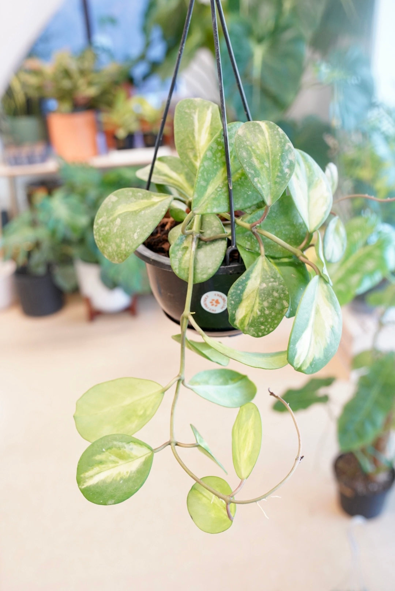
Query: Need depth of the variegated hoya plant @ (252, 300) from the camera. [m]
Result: about 0.729m
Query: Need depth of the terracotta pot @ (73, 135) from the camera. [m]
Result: about 2.077m
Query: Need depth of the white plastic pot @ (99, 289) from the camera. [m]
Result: about 1.981m
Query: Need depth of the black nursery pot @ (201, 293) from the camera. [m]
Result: about 0.778m
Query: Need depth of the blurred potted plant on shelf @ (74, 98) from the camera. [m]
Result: about 2.040m
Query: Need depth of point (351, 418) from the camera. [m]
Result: about 1.252m
